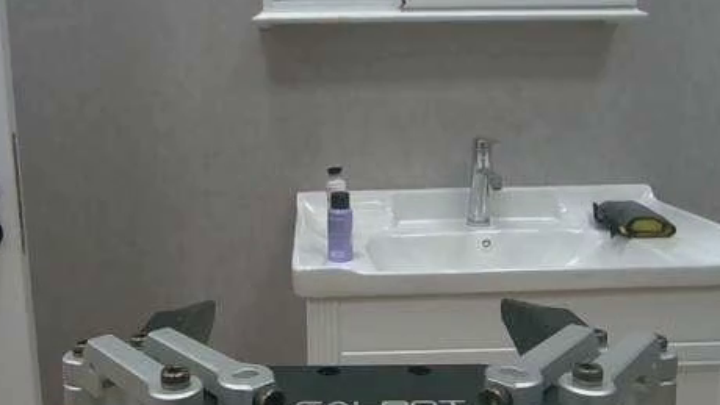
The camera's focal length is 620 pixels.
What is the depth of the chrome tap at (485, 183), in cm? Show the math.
Actual size ≈ 18.1 cm
Edges: (482, 225), (489, 141)
Size in pixels = √((489 − 482)² + (225 − 141)²) = 84 px
Distance = focal length × actual size ÷ size in pixels = 620 × 18.1 ÷ 84 = 133.6 cm
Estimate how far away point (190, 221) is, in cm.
134.9
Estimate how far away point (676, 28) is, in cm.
132.4
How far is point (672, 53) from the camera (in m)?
1.333
